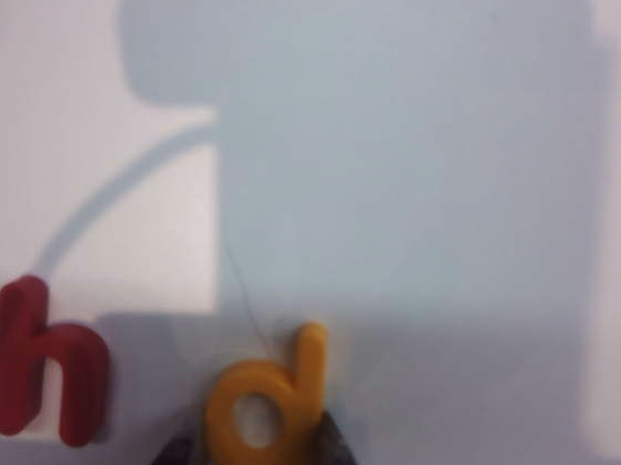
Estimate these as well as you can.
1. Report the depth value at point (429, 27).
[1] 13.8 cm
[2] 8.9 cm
[2]
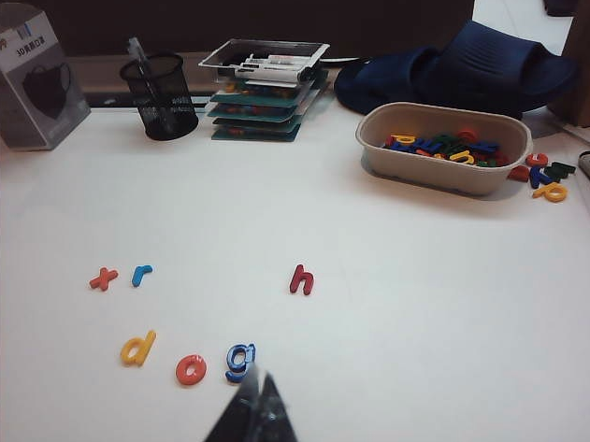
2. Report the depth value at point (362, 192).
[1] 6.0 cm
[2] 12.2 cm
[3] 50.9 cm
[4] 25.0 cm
[3]
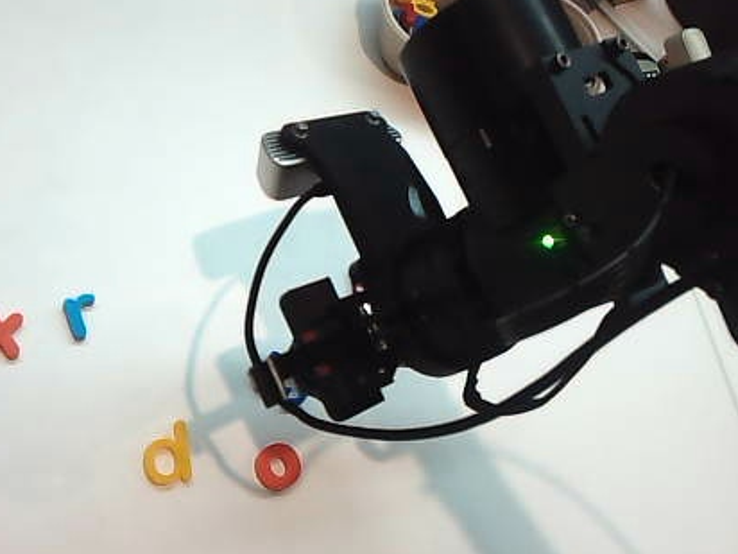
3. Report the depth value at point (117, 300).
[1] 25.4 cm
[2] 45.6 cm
[2]
